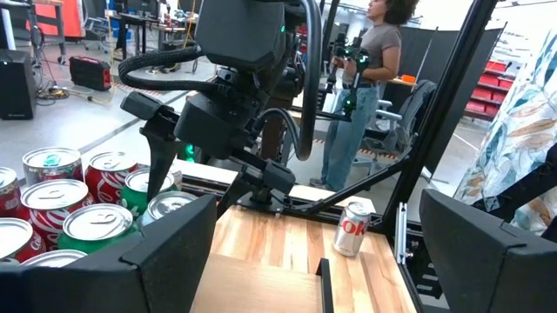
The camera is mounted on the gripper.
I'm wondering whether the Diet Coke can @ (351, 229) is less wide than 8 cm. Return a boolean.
true
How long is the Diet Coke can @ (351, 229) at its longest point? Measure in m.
0.130 m
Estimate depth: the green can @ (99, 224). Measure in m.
0.256 m
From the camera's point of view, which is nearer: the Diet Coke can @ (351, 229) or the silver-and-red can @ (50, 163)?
the silver-and-red can
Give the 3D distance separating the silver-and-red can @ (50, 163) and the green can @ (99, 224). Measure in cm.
11.8 cm
